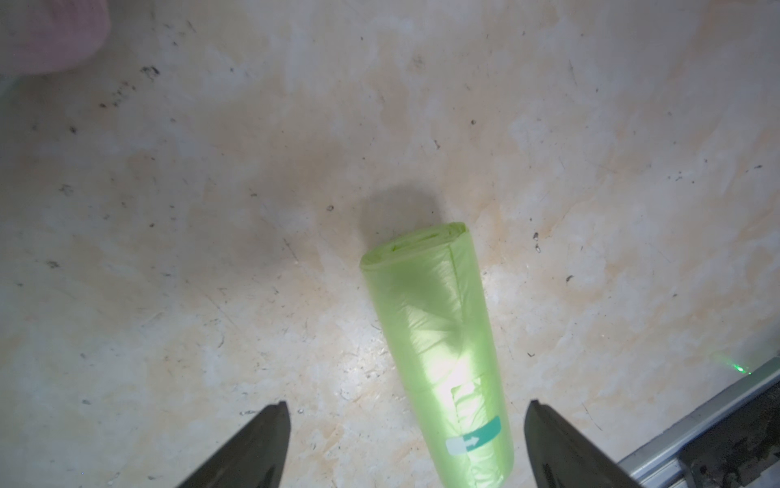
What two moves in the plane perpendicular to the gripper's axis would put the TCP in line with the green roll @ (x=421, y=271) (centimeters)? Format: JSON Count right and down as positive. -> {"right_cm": 0.8, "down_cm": -3.6}
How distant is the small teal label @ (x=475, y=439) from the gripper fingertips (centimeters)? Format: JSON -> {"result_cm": 5.7}
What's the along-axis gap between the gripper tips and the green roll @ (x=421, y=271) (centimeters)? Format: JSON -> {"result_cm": 3.1}
